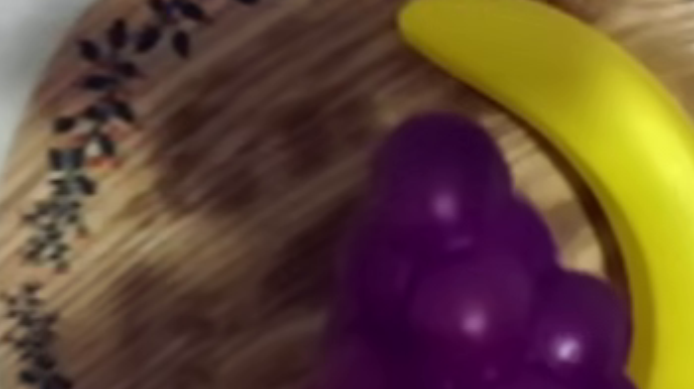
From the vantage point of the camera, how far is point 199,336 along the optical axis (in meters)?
0.24

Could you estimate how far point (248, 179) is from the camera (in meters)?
0.24

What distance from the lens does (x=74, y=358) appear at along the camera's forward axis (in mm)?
245

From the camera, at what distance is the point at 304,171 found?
23.4cm

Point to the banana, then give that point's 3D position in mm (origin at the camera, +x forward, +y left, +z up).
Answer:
(617, 165), at (187, -69, 8)

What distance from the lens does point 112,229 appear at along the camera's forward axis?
23.9cm

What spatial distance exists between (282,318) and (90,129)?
8.6 centimetres

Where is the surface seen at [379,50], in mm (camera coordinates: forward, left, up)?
(223, -9, 42)

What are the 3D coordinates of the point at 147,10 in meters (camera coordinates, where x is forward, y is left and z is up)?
(0.226, 0.062, 0.056)

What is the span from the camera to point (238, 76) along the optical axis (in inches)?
9.01

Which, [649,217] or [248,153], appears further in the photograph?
[248,153]

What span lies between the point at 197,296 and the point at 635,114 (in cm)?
14.4

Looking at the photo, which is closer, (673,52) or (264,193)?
(673,52)

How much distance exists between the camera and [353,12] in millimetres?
222

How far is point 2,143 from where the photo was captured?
0.819 feet

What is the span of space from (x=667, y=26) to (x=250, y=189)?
0.443 feet

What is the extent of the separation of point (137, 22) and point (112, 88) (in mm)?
22

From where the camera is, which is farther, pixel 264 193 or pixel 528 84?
pixel 264 193
